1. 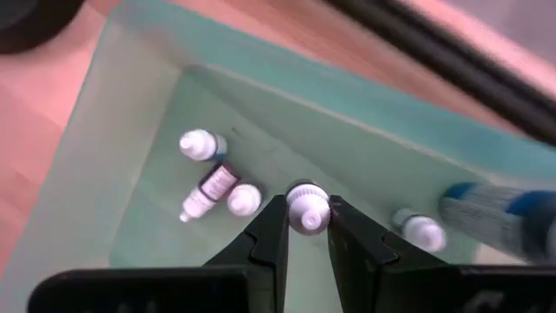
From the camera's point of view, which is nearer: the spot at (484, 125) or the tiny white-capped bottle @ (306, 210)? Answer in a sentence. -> Of the spot at (484, 125) and the tiny white-capped bottle @ (306, 210), the lower depth value goes to the tiny white-capped bottle @ (306, 210).
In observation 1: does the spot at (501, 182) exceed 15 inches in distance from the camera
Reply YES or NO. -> NO.
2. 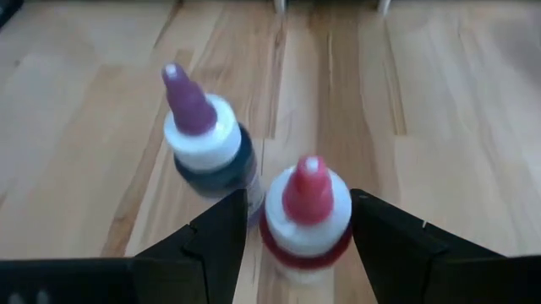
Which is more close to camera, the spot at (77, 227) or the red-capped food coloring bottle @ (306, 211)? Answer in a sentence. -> Between the spot at (77, 227) and the red-capped food coloring bottle @ (306, 211), the one that comes first in depth is the red-capped food coloring bottle @ (306, 211).
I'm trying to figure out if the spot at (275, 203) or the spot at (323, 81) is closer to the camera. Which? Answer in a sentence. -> The nearer to the camera, of the spot at (275, 203) and the spot at (323, 81), is the spot at (275, 203).
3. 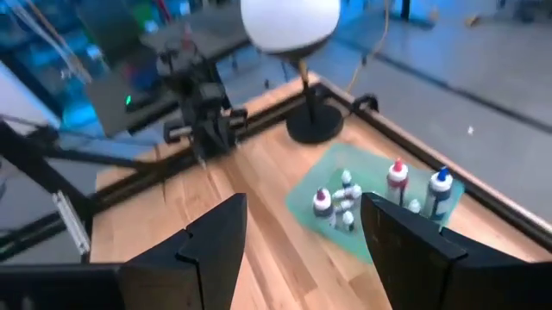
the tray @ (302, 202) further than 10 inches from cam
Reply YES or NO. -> YES.
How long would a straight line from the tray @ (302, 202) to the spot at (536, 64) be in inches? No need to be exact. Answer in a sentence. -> The 3D distance between the tray @ (302, 202) and the spot at (536, 64) comes to 94 inches.
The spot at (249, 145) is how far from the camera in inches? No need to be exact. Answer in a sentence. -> The picture puts the spot at (249, 145) at a depth of 30 inches.
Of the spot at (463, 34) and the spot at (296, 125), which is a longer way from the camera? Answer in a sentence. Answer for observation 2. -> Of the spot at (463, 34) and the spot at (296, 125), the one with the larger depth is the spot at (463, 34).
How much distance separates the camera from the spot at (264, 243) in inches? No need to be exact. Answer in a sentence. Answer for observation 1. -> The distance from the camera to the spot at (264, 243) is 3 inches.
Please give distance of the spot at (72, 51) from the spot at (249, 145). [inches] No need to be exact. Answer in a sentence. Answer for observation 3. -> The spot at (72, 51) and the spot at (249, 145) sit about 123 inches from each other.
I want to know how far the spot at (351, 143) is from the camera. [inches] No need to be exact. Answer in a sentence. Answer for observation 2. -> The distance between the camera and the spot at (351, 143) comes out to 8 inches.
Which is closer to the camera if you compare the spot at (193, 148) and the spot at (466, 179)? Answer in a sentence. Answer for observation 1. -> Between the spot at (193, 148) and the spot at (466, 179), the one that comes first in depth is the spot at (193, 148).
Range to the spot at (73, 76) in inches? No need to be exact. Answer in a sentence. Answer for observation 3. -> The picture puts the spot at (73, 76) at a depth of 120 inches.
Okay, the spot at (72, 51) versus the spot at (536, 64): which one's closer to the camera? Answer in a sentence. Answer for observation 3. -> Comparing how far the spot at (72, 51) and the spot at (536, 64) are from the camera, the nearer is the spot at (536, 64).
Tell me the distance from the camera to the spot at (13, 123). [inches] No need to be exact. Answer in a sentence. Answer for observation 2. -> Relative to the camera, the spot at (13, 123) sits at a depth of 9 inches.
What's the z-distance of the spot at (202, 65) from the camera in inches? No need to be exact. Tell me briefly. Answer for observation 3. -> The depth of the spot at (202, 65) is 23 inches.
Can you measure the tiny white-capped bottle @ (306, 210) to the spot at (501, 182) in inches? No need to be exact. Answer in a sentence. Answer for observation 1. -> Between the tiny white-capped bottle @ (306, 210) and the spot at (501, 182), the distance is 6 inches.
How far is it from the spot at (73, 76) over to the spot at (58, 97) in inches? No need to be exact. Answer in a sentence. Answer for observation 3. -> The real-world distance between the spot at (73, 76) and the spot at (58, 97) is approximately 12 inches.
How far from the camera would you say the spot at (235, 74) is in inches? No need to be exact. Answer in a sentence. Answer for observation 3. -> The z-distance from the camera to the spot at (235, 74) is 115 inches.
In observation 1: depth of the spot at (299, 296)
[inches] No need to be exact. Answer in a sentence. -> Relative to the camera, the spot at (299, 296) sits at a depth of 8 inches.
